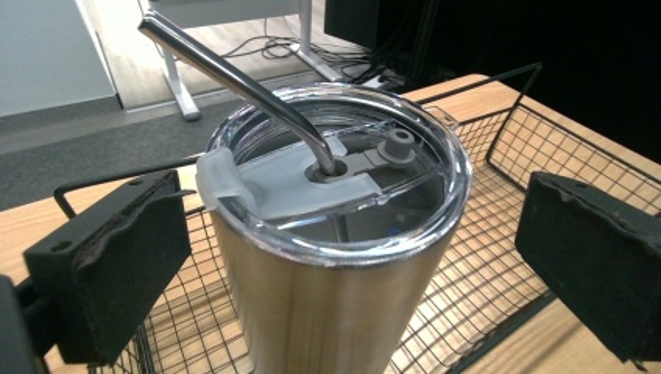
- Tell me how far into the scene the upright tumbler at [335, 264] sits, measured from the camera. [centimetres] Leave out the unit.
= 8
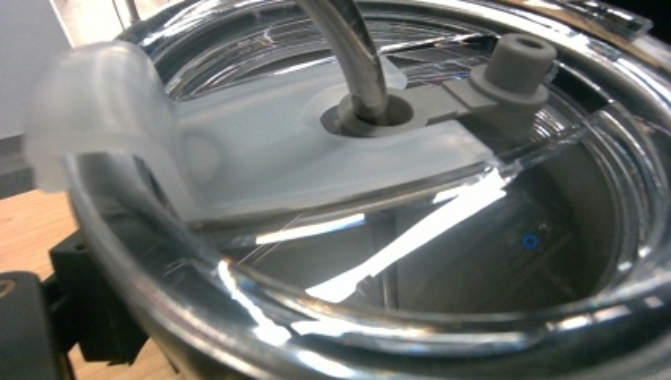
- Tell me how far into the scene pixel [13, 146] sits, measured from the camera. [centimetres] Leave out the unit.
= 142
